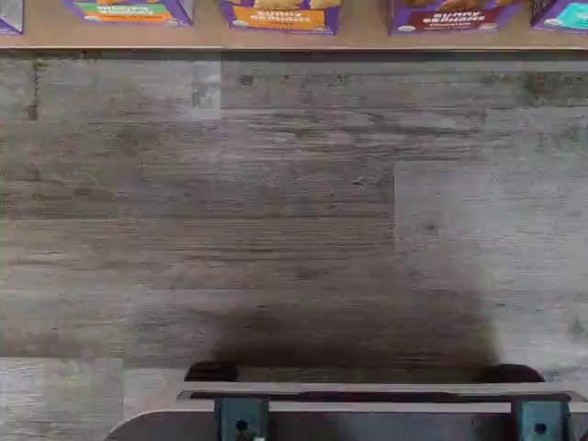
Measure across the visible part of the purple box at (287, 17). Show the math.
Real size: about 13.6 cm
Opposite edges: (225, 17), (338, 17)
Size in the image = 338 - 225 = 113 px
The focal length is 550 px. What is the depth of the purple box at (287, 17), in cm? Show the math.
Distance from the camera = focal length * real size / size in the image = 550 * 13.6 / 113 = 66.2 cm
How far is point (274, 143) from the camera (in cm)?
79.4
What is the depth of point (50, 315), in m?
0.805
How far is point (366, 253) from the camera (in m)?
0.790
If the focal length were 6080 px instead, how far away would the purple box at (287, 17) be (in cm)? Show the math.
Distance from the camera = focal length * real size / size in the image = 6080 * 13.6 / 113 = 731.8 cm
